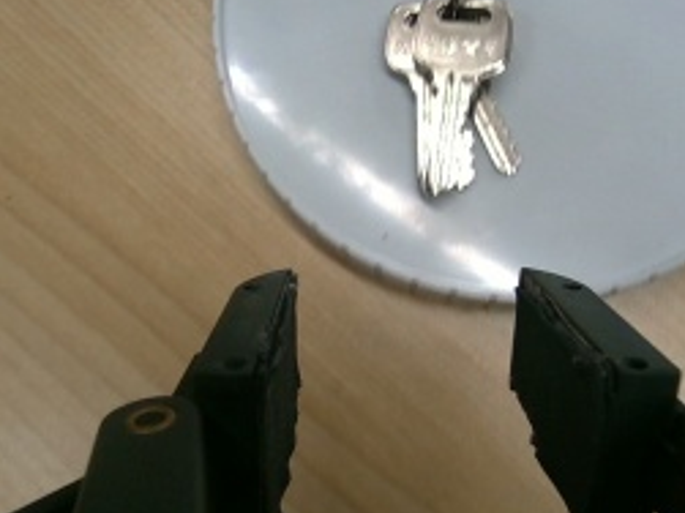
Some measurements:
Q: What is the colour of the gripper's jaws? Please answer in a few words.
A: Black
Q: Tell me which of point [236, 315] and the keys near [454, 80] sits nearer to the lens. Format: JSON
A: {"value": "point [236, 315]"}
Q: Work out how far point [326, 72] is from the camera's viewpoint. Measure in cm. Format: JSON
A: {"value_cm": 16.8}
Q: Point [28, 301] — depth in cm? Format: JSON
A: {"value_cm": 17.8}
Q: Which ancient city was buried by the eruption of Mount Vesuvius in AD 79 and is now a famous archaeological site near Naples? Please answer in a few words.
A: Pompeii
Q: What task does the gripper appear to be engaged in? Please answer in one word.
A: Grasping
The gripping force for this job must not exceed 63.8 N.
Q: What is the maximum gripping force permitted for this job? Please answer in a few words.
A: 63.8 N
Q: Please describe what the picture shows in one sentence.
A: The open jaws of a gripper are positioned before a small bunch of metal keys resting on a round, smooth grey object on a wood-grain surface.
